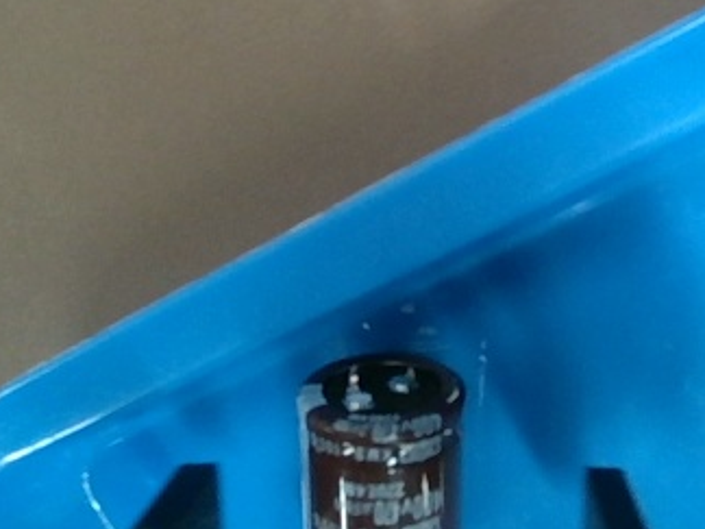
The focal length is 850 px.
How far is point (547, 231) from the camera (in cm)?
15.0
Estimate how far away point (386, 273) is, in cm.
12.6
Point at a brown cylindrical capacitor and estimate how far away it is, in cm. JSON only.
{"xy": [384, 499], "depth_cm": 13.6}
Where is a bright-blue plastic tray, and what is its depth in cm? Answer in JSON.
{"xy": [621, 151], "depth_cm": 11.4}
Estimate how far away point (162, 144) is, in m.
0.16
